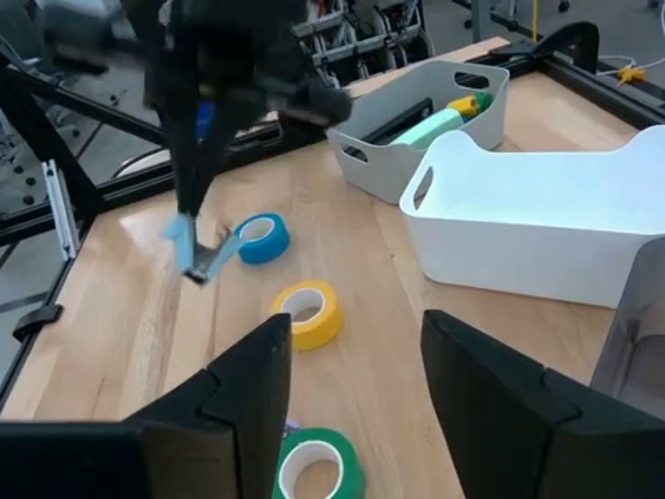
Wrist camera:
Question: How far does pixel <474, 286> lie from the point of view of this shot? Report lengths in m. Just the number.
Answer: 0.393

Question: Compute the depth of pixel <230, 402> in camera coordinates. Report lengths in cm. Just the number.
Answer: 6.2

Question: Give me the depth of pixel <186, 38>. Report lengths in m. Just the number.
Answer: 0.244

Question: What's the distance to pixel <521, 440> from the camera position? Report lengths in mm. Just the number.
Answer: 65

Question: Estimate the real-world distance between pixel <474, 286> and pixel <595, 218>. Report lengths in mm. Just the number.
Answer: 132

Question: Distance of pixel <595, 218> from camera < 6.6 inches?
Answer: no

